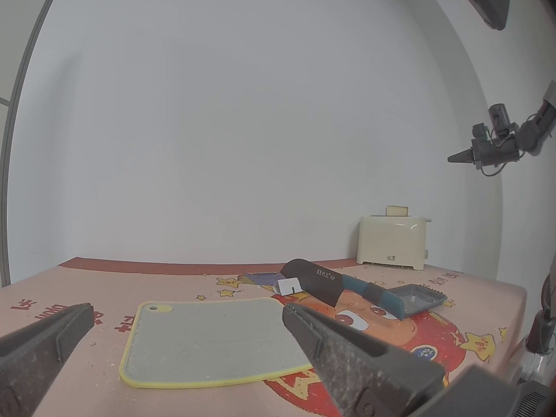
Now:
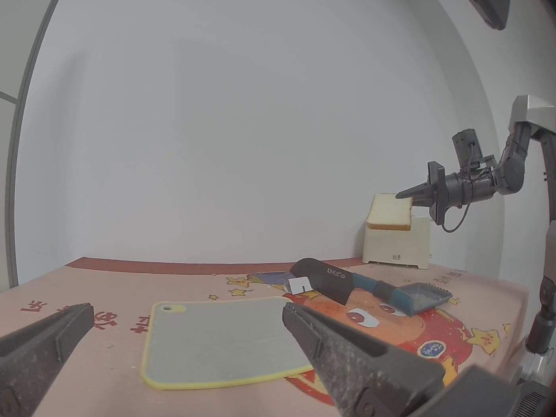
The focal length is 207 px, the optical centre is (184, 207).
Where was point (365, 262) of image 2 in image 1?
[360, 262]
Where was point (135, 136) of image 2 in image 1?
[128, 137]
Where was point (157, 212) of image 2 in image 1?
[149, 212]
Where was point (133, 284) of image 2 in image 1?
[123, 284]
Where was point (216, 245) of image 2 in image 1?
[208, 246]
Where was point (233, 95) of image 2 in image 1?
[225, 96]
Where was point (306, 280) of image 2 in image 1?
[296, 281]
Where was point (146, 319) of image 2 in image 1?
[132, 318]
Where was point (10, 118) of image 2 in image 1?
[3, 120]
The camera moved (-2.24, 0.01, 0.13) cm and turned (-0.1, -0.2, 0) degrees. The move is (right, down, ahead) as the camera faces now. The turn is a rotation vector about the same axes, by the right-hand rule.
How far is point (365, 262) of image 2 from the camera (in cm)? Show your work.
Match in image 1: (360, 262)
Lens distortion: too large to triangulate
Depth by eye: about 53.9 cm
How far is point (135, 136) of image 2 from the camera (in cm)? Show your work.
Match in image 1: (128, 137)
Lens distortion: small
Without the rotation = (128, 137) rotated by (0.1, 0.2, 0) degrees = (129, 137)
Shift in x = 129 - 135 = -6 px, too small to triangulate
Depth by eye: about 66.1 cm
